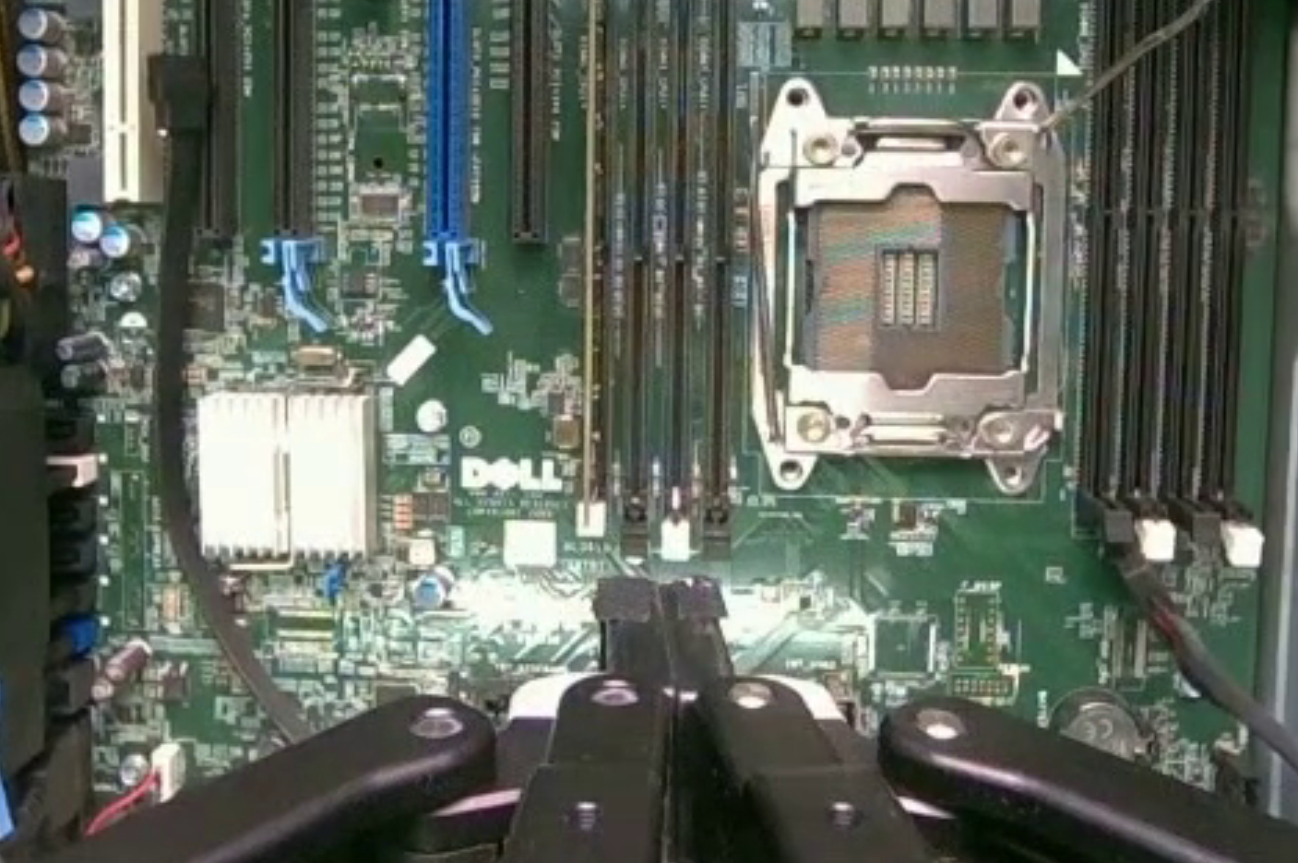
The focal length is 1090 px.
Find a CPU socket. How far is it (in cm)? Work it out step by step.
Location: (909, 250)
Endpoints: (905, 455), (911, 121)
Size in pixels = sqrt((911 - 905)^2 + (455 - 121)^2) = 334 px
Real size: about 8.4 cm
Depth = focal length * real size / size in pixels = 1090 * 8.4 / 334 = 27.4 cm
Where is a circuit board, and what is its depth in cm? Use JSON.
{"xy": [895, 576], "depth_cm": 28.2}
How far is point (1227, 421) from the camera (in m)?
0.271
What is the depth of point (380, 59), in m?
0.284
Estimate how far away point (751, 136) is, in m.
0.277
